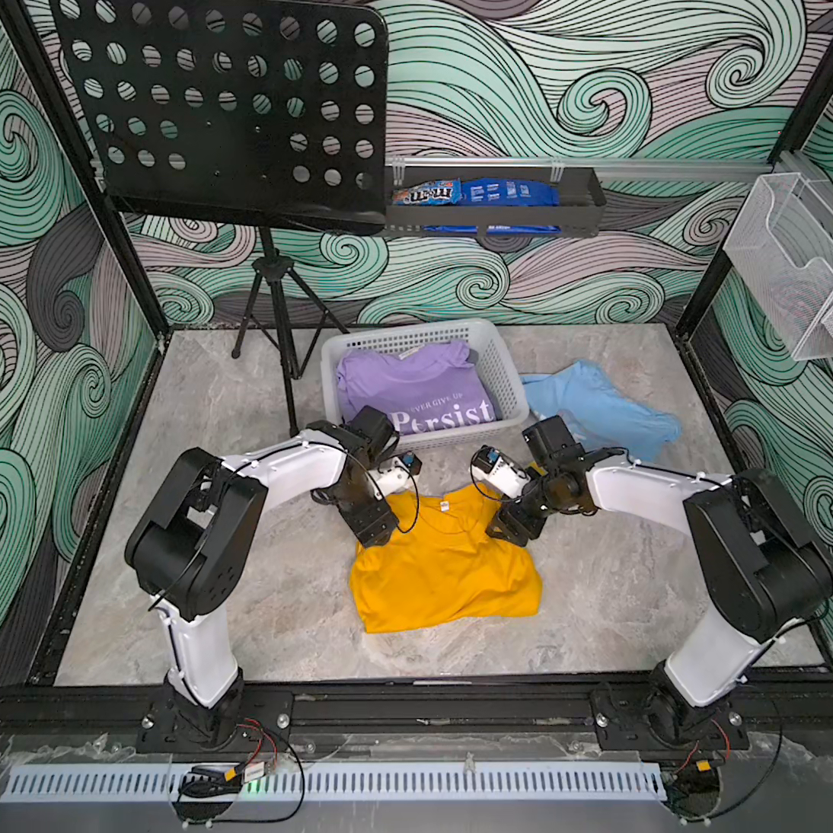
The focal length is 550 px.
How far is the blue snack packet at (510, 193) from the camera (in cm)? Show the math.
Actual size ≈ 16.9 cm
Edges: (461, 192), (559, 194)
Apparent size = √((559 − 461)² + (194 − 192)²) = 98 px
Distance = focal length × actual size ÷ apparent size = 550 × 16.9 ÷ 98 = 94.8 cm
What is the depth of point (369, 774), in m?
0.713
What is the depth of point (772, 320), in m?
0.882
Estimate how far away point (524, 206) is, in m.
0.918
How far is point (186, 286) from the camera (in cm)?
119.3
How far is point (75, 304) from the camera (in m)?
0.960
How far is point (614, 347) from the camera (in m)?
1.210
